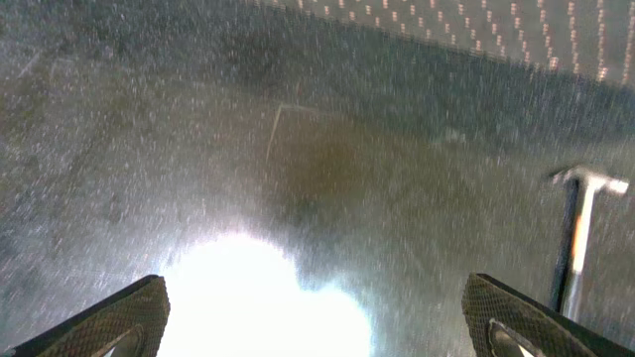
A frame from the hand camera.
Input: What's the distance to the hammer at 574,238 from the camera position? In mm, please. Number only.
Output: 314
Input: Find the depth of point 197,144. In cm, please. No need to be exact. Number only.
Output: 31
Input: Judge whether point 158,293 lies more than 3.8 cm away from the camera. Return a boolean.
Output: True
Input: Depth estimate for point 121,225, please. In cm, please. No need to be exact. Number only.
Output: 30
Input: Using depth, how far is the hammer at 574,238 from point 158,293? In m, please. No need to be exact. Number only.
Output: 0.37
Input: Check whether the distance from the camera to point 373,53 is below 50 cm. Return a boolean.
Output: True
